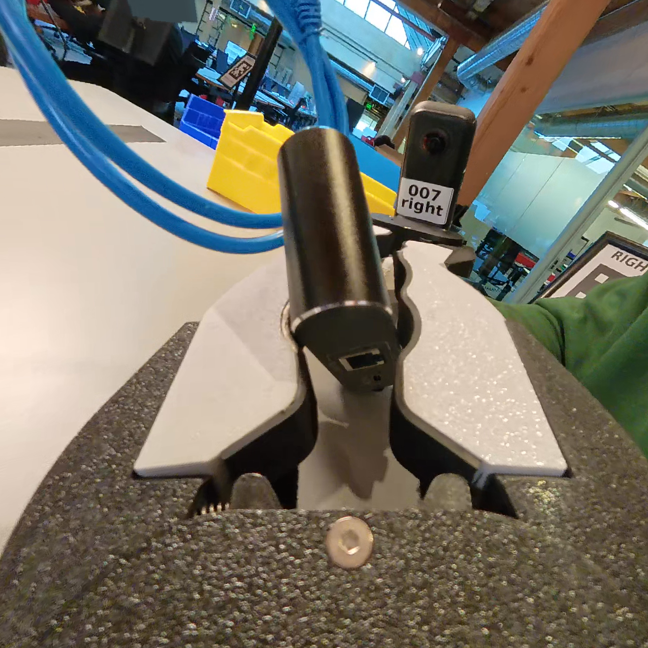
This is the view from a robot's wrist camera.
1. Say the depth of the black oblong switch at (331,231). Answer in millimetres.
approximately 84 millimetres
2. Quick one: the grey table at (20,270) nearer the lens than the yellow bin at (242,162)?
yes
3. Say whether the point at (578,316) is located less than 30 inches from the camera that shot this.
yes
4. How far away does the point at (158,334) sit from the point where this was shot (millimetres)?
approximately 247 millimetres
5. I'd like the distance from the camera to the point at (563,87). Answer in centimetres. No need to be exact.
approximately 386 centimetres
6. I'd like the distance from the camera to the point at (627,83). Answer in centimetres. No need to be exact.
approximately 284 centimetres
